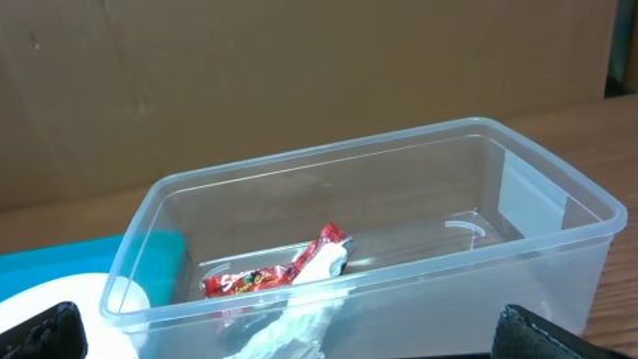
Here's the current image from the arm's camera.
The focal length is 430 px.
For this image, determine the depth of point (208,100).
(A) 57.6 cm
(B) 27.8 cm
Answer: A
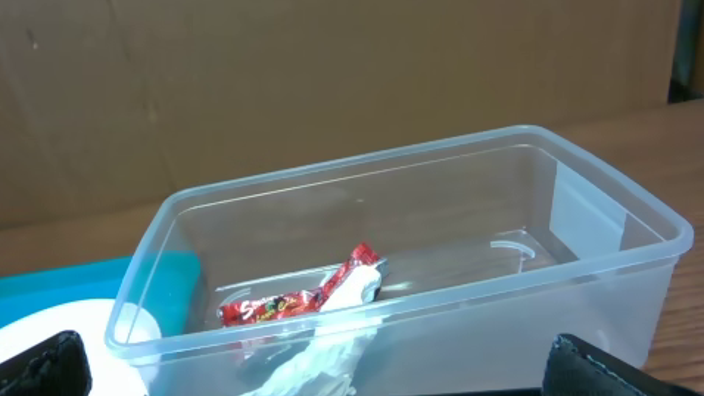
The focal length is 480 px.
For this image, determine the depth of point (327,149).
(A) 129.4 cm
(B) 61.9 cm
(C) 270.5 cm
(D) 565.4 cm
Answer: B
